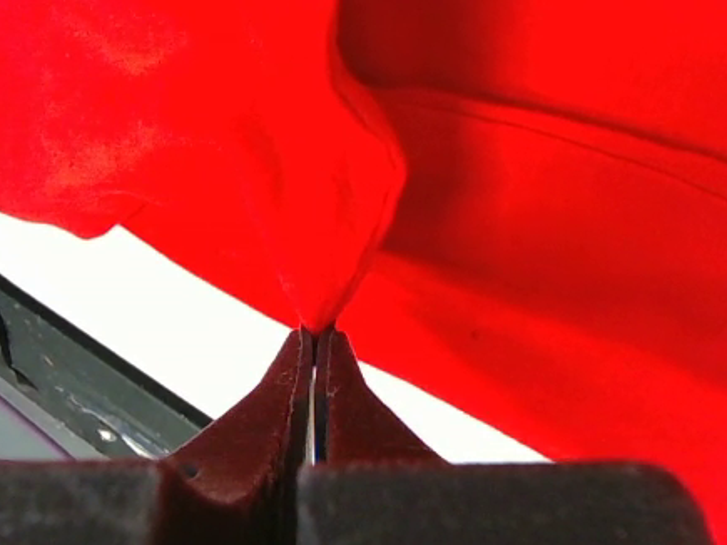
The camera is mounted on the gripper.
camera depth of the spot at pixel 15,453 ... 0.582 m
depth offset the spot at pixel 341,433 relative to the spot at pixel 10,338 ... -0.315 m
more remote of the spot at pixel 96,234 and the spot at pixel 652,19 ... the spot at pixel 96,234
